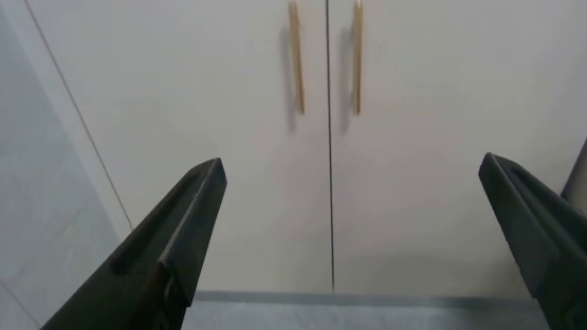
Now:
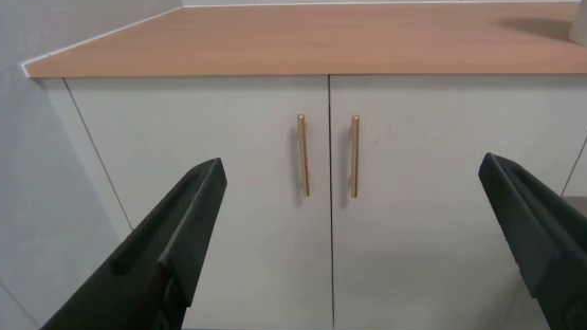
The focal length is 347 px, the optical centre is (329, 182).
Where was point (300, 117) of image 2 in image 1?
[292, 7]
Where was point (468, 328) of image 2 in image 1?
[481, 287]
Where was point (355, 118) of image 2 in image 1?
[358, 6]
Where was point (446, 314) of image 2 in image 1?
[458, 270]
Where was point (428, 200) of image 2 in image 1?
[441, 122]
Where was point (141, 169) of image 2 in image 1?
[113, 86]
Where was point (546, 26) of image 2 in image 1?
out of view
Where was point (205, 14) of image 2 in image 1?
out of view
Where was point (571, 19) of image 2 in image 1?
out of view
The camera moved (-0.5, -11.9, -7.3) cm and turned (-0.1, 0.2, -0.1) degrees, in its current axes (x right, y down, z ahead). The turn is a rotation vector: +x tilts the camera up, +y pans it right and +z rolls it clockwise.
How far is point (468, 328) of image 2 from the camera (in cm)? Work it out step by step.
In image 1: (481, 287)
Lens distortion: small
Corrected for the turn = (481, 287) rotated by (0.1, -0.2, 0.1) degrees = (479, 286)
Parallax in y = 286 - 328 = -42 px
Pixels from centre = 286 - 182 = 104 px
Depth = (focal length × move down - pixels from centre × move ahead) / parallax = (347 × (-11.9) - 104 × (-7.3)) / (-42) = (-4129.3 - (-759.2)) / (-42) = -3370.1 / (-42) = 80.2 cm
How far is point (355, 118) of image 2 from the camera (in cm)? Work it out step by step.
In image 1: (358, 6)
Lens distortion: small
Corrected for the turn = (358, 6) rotated by (0.1, -0.2, 0.1) degrees = (357, 5)
Parallax in y = 5 - 118 = -113 px
Pixels from centre = 5 - 182 = -177 px
Depth = (focal length × move down - pixels from centre × move ahead) / parallax = (347 × (-11.9) - (-177) × (-7.3)) / (-113) = (-4129.3 - 1292.1) / (-113) = -5421.4 / (-113) = 48.0 cm
